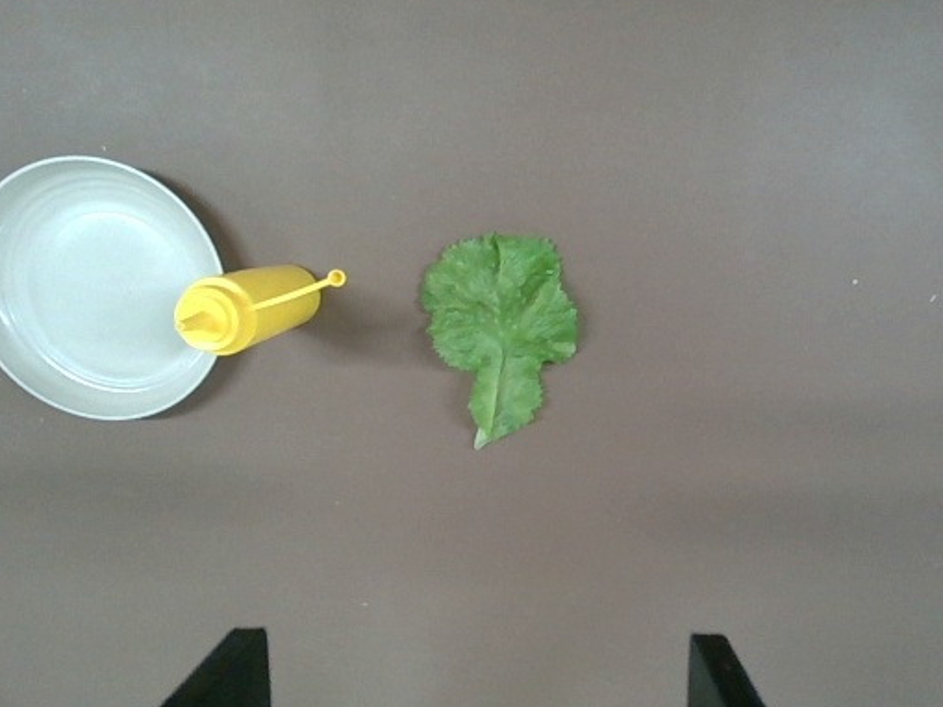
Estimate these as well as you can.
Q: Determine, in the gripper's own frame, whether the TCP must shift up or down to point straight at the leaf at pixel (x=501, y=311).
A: up
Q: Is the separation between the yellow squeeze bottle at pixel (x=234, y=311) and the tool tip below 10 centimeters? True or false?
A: false
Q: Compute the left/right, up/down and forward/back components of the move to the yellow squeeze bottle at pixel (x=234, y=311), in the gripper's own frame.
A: 16.0 centimeters to the left / 7.5 centimeters up / 26.2 centimeters forward
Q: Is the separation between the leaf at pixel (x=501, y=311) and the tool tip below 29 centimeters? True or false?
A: false
